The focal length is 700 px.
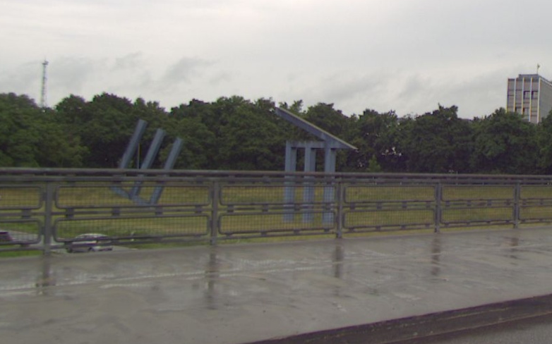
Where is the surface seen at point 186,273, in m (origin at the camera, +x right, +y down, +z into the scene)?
(-0.95, 1.09, 8.11)

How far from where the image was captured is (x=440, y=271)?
27.8 feet

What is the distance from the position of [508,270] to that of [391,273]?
1.61 meters

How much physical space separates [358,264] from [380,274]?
2.34 feet

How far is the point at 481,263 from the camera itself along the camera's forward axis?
9.05 metres

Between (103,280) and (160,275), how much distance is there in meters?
0.63

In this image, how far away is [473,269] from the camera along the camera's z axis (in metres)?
8.77

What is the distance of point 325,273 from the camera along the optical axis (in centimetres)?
822

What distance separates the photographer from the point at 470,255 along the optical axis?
969 centimetres

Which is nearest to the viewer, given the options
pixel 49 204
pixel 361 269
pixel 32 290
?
pixel 32 290

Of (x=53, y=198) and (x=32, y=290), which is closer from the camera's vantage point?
(x=32, y=290)

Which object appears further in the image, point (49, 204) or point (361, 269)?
point (49, 204)

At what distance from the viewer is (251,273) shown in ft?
27.0

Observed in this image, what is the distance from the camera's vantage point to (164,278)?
7760mm

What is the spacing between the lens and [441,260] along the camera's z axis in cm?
930

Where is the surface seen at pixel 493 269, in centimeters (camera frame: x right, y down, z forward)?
(279, 122, 872)

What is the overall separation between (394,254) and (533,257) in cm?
202

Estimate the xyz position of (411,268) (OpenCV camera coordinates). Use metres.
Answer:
(1.72, 1.18, 8.74)

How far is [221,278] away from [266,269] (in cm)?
67

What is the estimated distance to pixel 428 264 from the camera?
8.94 metres

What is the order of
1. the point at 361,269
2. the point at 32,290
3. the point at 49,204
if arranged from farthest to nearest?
the point at 49,204, the point at 361,269, the point at 32,290

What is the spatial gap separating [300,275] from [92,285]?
7.10 ft
